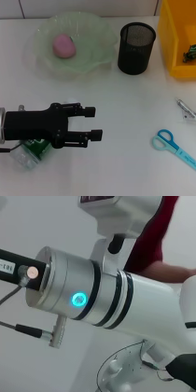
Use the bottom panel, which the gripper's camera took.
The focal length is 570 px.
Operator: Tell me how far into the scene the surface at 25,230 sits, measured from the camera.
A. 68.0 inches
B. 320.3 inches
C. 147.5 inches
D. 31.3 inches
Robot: D. 31.3 inches
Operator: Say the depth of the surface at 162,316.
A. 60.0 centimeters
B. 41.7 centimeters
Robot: A. 60.0 centimeters
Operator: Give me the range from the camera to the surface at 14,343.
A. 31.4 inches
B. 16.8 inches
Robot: A. 31.4 inches
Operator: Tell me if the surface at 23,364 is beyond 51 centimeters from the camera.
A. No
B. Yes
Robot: B. Yes
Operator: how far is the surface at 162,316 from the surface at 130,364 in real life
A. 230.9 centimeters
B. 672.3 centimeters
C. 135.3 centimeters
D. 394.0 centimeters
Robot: C. 135.3 centimeters
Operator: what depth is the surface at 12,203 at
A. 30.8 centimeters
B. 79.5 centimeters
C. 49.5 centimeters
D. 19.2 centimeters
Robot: B. 79.5 centimeters
